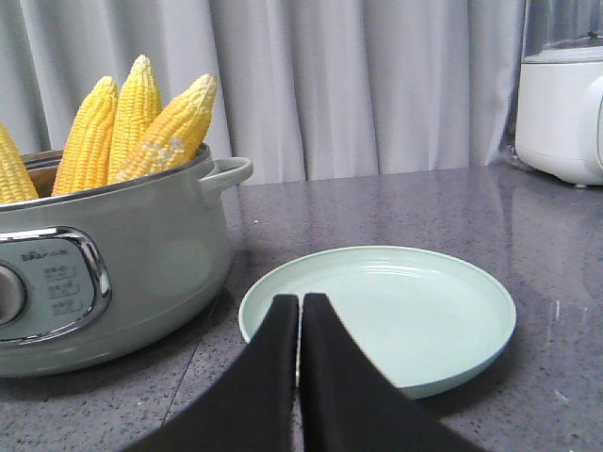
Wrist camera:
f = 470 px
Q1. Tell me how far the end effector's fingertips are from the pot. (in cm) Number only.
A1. 23.1

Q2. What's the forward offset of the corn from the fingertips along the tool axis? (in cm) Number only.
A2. 29.5

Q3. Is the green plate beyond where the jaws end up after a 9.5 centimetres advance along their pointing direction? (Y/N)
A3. Y

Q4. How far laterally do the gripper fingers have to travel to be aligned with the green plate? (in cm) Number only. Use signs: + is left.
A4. -8.8

